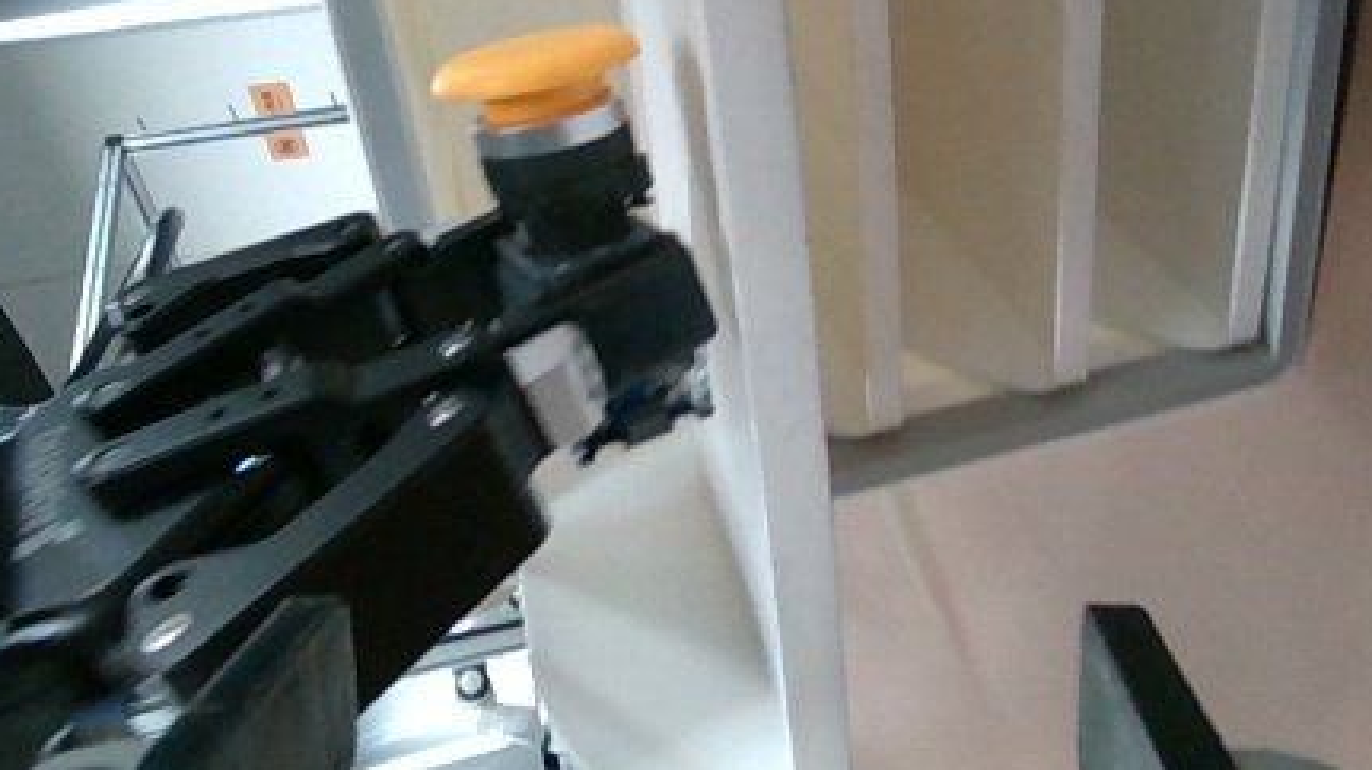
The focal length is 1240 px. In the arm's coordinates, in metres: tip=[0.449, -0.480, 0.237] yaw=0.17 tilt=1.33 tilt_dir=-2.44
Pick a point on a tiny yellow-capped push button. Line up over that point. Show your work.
Tiny yellow-capped push button: at (545, 77)
Where the gripper would land: right of the image
Gap right in the image ≈ -0.121 m
Gap up in the image ≈ 0.027 m
Image right, in the arm's axes = (cos(yaw), sin(yaw)) = (cos(0.17), sin(0.17)) = (0.986, 0.169)
Image up, in the arm's axes = (-sin(yaw), cos(yaw)) = (-0.169, 0.986)
Move = gap right × image right + gap up × image up = -0.121 × (0.986, 0.169) + 0.027 × (-0.169, 0.986) = (-0.124, 0.006) m
Goal = tip + move = (0.449, -0.480) + (-0.124, 0.006) = (0.325, -0.474) m
Distance to move = √((-0.124)² + 0.006²) = 0.124 m
Lined up already (within 0.02 m)? 0.124 ≥ 0.02, so no
